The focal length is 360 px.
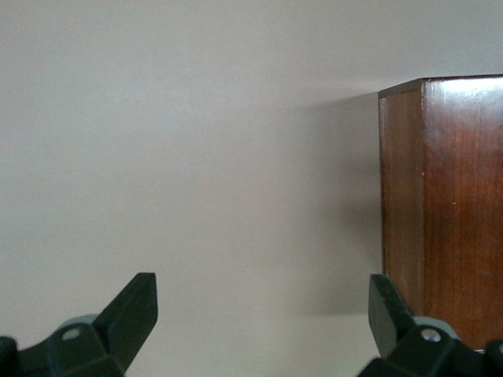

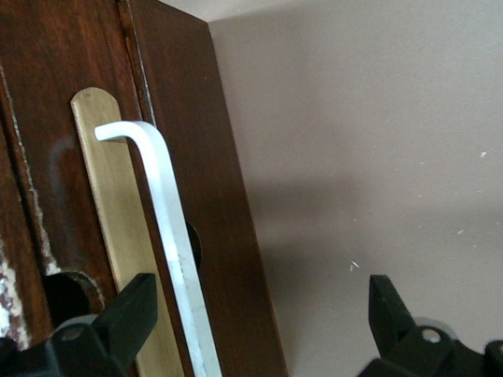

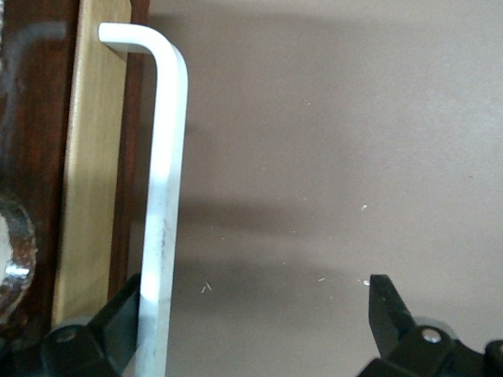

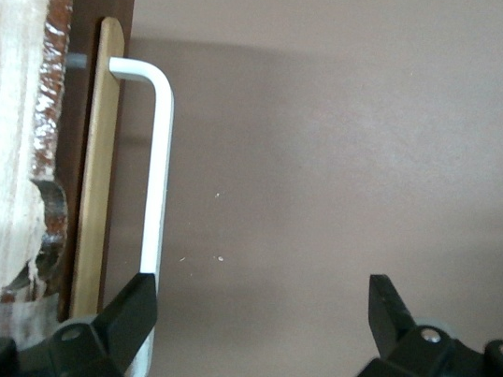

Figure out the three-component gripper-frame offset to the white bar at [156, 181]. Roughly 4.9 cm left, 5.1 cm up and 0.6 cm forward.
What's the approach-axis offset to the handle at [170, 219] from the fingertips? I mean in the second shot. 1.3 cm more.
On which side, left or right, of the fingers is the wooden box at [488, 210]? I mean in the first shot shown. Confirmed: right.
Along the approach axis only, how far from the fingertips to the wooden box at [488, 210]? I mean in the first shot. 27.1 cm in the pointing direction.
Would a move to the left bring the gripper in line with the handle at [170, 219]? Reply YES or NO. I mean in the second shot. YES
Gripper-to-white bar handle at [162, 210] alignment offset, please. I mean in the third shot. 3.2 cm left and 4.7 cm up in the gripper's frame.
